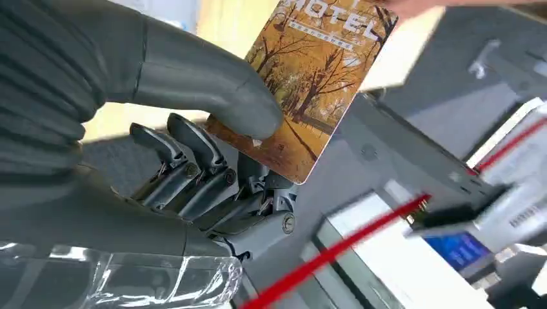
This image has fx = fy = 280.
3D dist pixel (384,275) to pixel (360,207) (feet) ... 3
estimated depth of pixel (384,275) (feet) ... 9
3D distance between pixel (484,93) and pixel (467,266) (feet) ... 11
